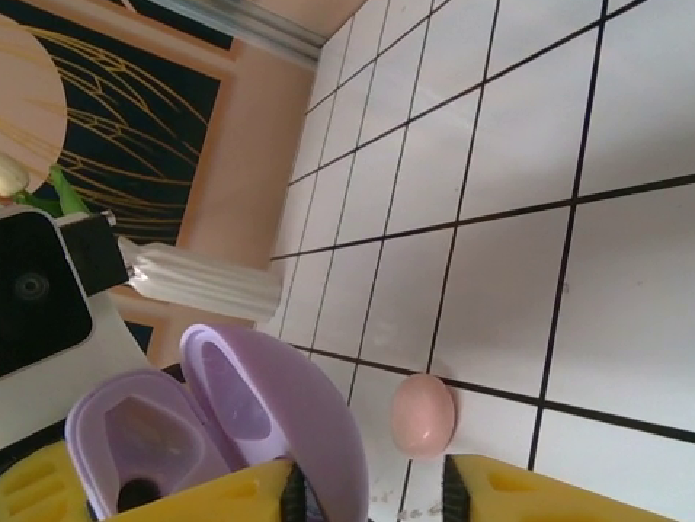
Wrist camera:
Q: please estimate depth for the point at (242, 397)
(in cm) Answer in a sentence.
A: In this image, the depth of the point at (242, 397) is roughly 10.0 centimetres.
Q: In terms of distance from the camera, does the point at (554, 423) exceed the point at (260, 57)? True or false?
A: false
Q: In this photo, does the point at (221, 7) lie less than 110 centimetres from the point the shot was taken from? True or false?
A: true
Q: Report the depth value at the point at (85, 409). (in cm) Answer in a sentence.
A: The z-distance from the camera to the point at (85, 409) is 9.3 centimetres.
Q: distance between the point at (85, 409) and the point at (457, 73) in cm? Answer in a sentence.
A: The vector from the point at (85, 409) to the point at (457, 73) has a length of 38.9 centimetres.
Q: Which has the lower depth value, the point at (457, 73) or the point at (194, 460)? Answer in a sentence.
A: Measured from the camera, the closer of the point at (457, 73) and the point at (194, 460) is the point at (194, 460).
Q: what is distance between the point at (194, 460) and the point at (260, 57)
(in cm) Answer in a sentence.
A: Taking depth into account, the point at (194, 460) and the point at (260, 57) are 80.8 centimetres apart.
Q: How far is the point at (242, 397) from the point at (221, 7) in cm? Answer in a sentence.
A: From the point at (242, 397) to the point at (221, 7) it is 80.2 centimetres.
